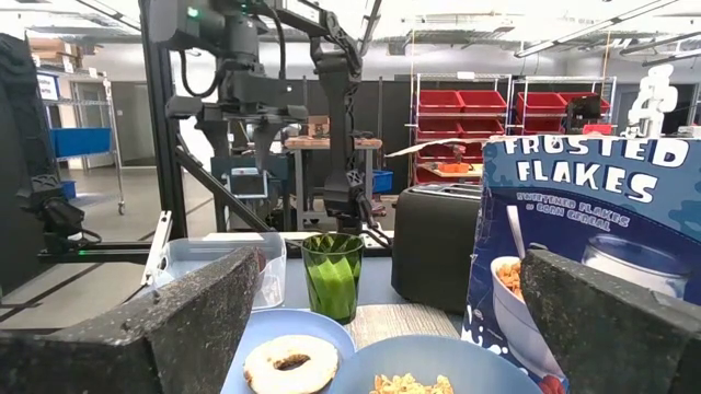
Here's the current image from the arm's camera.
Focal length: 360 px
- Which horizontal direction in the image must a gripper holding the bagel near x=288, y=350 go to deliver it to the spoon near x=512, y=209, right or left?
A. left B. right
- B
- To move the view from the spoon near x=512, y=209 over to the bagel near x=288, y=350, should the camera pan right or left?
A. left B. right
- A
